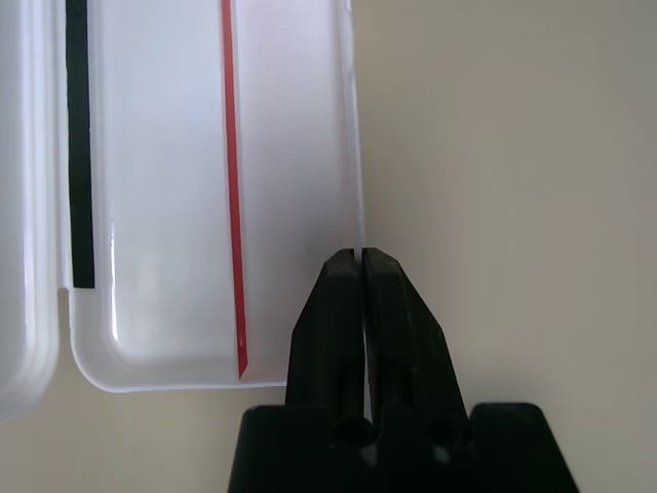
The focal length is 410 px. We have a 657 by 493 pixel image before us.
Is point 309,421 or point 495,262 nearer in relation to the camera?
point 309,421

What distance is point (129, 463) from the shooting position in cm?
14.6

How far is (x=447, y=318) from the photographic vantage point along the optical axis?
133 mm

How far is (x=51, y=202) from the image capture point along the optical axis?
0.430ft

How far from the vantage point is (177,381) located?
0.13 metres

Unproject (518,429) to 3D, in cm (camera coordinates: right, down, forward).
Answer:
(2.8, 2.7, 6.0)

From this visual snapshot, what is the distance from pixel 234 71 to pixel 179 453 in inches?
5.29

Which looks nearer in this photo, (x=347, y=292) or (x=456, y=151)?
(x=347, y=292)

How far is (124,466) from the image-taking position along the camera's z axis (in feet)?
0.48

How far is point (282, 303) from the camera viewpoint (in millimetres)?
128

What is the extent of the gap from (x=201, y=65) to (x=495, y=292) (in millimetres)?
124

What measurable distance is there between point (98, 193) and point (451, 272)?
0.12 metres

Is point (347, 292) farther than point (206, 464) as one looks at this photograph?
No

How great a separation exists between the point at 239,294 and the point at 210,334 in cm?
1.6

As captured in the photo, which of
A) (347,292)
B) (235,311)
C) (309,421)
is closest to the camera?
(309,421)

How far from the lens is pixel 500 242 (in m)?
0.14

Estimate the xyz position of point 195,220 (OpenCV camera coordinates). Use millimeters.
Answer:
(-43, -9, 132)

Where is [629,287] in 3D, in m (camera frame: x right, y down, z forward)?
(0.096, 0.013, 0.128)

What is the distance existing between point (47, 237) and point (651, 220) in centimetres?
19.3

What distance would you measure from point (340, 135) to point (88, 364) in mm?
108

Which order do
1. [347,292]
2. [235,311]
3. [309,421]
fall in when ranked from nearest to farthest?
[309,421]
[347,292]
[235,311]

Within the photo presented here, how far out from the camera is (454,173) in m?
0.14

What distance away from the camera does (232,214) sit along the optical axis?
0.432 feet
